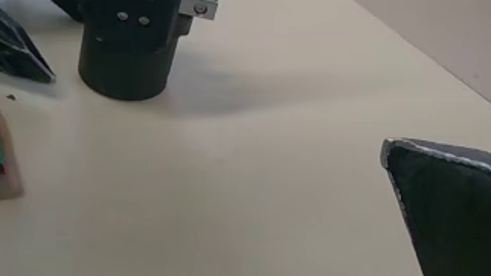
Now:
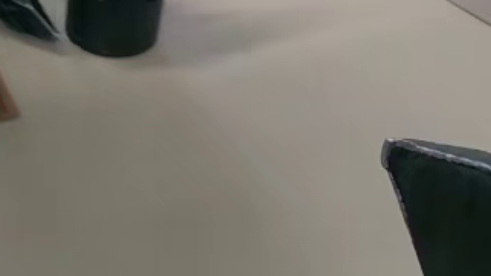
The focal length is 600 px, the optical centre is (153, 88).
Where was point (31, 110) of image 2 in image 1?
[36, 190]
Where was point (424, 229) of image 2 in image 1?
on the gripper
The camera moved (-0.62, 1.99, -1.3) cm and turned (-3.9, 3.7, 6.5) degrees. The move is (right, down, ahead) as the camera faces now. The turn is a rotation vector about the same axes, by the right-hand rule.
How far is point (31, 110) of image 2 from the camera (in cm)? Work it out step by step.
Match in image 1: (36, 190)
Lens distortion: small
Without the rotation = (36, 190) rotated by (3.9, -3.7, -6.5) degrees = (7, 164)
Parallax in y = 164 - 110 = 54 px
Pixels from centre = 164 - 88 = 76 px
Depth = (focal length * move down - pixels from centre * move ahead) / parallax = (600 * 1.99 - 76 * (-1.3)) / 54 = (1194 - (-98.8)) / 54 = 1292.8 / 54 = 23.9 cm
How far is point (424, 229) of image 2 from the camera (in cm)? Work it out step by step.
Match in image 1: it moves with the camera, so can't triangulate
Depth by eye ≈ 9.1 cm
